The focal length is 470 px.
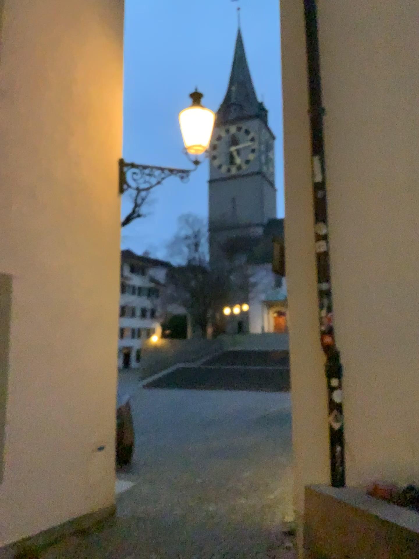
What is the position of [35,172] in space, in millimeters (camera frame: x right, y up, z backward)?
(-1590, 923, -4320)

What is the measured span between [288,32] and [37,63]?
2.35 metres

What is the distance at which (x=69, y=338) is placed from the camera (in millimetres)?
4672

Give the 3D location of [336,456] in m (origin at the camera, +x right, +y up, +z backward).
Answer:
(0.97, -1.40, -3.61)

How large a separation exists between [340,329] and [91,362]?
105 inches

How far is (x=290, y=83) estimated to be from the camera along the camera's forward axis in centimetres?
400

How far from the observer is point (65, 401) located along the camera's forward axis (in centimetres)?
455

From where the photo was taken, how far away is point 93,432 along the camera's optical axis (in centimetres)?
493

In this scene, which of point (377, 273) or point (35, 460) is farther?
point (35, 460)

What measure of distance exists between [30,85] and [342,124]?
2.82m

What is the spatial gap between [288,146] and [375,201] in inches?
33.6

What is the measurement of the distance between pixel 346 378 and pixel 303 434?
1.78 feet

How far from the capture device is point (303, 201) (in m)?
3.76

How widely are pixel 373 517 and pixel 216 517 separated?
2110 mm

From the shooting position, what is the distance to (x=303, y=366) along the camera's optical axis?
11.9ft

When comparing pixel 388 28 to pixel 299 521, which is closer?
pixel 299 521

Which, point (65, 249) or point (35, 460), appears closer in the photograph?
point (35, 460)

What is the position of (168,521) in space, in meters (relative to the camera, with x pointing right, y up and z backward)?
(-0.39, -2.39, -4.55)

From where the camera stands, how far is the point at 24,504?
4.00 metres

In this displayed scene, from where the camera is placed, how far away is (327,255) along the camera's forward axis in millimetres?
3766

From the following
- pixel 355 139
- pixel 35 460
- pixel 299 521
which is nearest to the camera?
pixel 299 521

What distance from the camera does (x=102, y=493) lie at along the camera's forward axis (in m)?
4.90

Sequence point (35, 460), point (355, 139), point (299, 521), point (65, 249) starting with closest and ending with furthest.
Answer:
point (299, 521) → point (355, 139) → point (35, 460) → point (65, 249)
